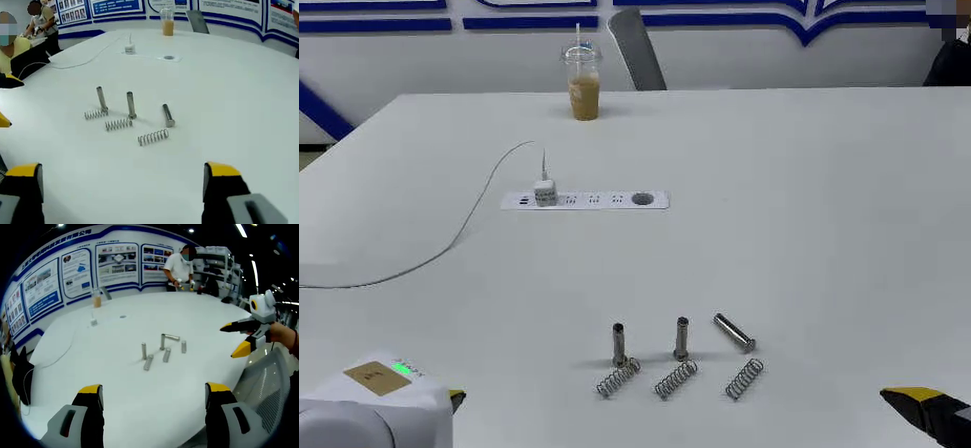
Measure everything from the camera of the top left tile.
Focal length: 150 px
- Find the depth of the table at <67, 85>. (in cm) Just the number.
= 42.3
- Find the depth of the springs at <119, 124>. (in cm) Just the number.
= 28.9
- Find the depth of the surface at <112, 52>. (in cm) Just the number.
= 64.2
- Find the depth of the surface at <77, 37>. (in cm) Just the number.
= 296.7
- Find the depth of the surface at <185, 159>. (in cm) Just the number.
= 22.8
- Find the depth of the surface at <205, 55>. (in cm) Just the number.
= 57.8
